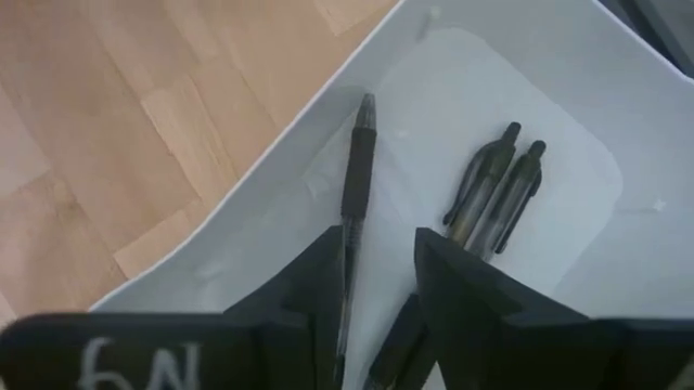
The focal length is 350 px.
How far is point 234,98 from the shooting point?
0.536ft

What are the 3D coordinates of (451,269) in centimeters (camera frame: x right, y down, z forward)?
(2.4, 1.7, 8.0)

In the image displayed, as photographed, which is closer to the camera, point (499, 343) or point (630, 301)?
point (499, 343)

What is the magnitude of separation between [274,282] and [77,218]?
5.45 inches

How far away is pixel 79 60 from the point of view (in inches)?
6.41

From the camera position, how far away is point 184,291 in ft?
0.518

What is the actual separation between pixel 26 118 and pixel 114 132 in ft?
0.133

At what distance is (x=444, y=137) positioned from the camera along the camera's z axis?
163 mm

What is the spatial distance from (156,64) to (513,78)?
167mm

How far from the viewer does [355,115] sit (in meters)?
0.163

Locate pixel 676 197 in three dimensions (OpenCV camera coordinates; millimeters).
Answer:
(139, 2, 148)

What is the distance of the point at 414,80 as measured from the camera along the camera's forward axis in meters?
0.164

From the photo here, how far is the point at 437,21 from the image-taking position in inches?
6.56

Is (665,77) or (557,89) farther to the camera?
(557,89)

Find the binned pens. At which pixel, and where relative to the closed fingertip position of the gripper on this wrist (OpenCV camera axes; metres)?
(493, 185), offset (0.054, -0.022, 0.047)

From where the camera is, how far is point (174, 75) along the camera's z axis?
16.3 cm

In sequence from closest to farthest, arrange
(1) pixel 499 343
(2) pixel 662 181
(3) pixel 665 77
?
(1) pixel 499 343
(3) pixel 665 77
(2) pixel 662 181

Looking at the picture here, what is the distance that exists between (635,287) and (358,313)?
126 mm
